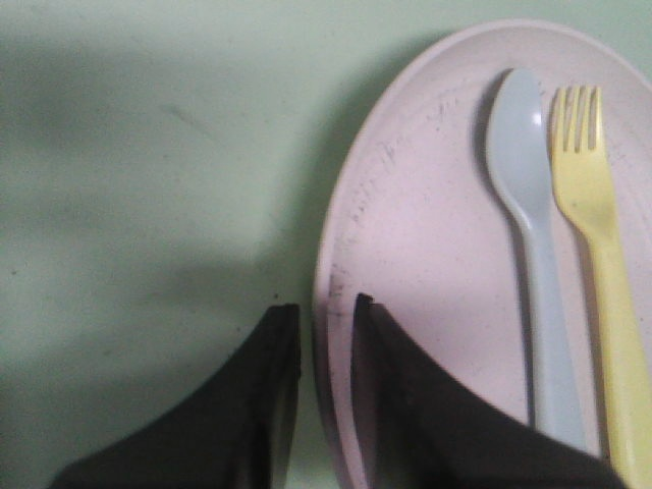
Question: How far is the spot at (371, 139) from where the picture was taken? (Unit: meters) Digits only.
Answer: 0.139

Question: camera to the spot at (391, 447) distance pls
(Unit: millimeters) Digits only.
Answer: 84

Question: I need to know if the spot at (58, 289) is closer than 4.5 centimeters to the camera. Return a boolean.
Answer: false

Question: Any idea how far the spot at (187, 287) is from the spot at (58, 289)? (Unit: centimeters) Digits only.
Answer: 2.9

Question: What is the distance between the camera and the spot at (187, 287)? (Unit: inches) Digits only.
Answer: 5.0

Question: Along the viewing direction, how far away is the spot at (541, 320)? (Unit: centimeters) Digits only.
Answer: 17.1

